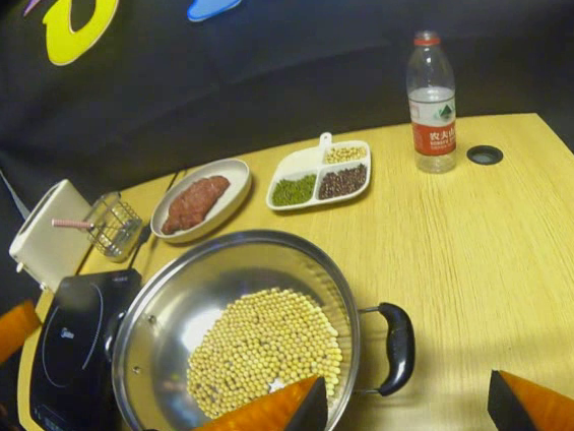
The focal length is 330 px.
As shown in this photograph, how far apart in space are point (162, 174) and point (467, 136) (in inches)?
26.95

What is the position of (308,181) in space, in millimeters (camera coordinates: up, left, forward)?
(59, -31, 501)

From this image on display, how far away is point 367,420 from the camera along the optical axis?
217mm

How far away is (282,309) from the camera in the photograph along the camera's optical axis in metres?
0.345

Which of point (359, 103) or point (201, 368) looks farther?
point (359, 103)

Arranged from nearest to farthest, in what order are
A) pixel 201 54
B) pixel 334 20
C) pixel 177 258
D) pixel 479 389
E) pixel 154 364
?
pixel 479 389 < pixel 154 364 < pixel 177 258 < pixel 334 20 < pixel 201 54

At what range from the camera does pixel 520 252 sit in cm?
27.2

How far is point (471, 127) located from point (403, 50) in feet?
0.648

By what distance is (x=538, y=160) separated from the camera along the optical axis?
0.363 metres

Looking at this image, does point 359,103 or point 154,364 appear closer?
point 154,364

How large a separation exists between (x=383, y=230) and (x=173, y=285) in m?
0.269

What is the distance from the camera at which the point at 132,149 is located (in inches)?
28.56

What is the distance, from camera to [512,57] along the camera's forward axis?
0.393 metres

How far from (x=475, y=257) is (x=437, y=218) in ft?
0.267

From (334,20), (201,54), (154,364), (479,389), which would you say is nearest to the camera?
(479,389)

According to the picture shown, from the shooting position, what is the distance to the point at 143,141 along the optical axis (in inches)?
27.95

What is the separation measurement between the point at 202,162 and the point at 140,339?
1.630 ft

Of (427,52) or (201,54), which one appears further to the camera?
(201,54)

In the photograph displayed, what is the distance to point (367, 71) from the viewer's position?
50.8cm

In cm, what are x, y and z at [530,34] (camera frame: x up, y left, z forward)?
(36.6, -35.2, 34.7)

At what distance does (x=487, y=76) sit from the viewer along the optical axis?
1.440 feet

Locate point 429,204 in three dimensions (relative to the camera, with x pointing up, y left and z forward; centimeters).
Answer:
(1.7, -17.7, 38.1)

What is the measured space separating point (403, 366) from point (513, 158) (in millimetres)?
389
